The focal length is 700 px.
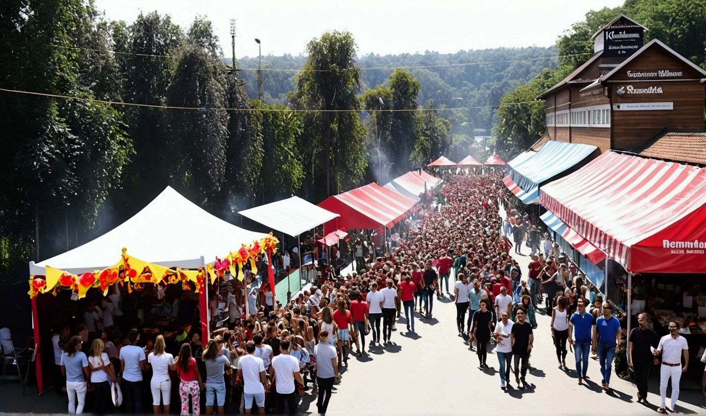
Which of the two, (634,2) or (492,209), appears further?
(634,2)

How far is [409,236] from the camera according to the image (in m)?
29.9

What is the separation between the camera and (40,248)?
2489 cm

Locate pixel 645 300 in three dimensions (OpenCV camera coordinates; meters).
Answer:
(5.40, 1.70, 12.89)

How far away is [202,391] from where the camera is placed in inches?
384

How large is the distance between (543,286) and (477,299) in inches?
135

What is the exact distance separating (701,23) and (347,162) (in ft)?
110

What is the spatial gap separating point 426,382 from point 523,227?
1844 cm

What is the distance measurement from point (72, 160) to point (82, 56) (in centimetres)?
1091

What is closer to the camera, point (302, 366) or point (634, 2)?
point (302, 366)

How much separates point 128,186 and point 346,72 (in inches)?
562

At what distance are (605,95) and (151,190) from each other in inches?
858

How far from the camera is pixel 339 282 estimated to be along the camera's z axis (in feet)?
53.5

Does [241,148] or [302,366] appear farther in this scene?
[241,148]

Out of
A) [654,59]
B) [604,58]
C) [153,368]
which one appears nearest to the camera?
[153,368]

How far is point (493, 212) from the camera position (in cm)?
3488

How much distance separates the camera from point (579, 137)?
3234 centimetres

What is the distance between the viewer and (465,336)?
1448 centimetres

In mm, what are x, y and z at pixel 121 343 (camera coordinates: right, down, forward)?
(-3580, 2094, 10797)

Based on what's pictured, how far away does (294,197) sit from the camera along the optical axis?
22.8 meters

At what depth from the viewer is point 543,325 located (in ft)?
51.7

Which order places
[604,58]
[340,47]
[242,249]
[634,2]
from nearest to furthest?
[242,249], [604,58], [340,47], [634,2]

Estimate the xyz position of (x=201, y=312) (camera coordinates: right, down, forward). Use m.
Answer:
(-2.38, 1.64, 10.91)
